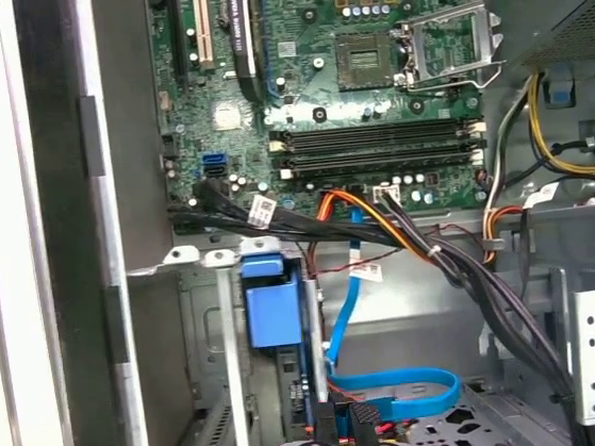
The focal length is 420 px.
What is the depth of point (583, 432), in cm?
21.1
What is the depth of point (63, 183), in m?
0.162
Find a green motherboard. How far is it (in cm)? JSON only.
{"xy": [324, 117], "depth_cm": 32.0}
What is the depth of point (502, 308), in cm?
23.9
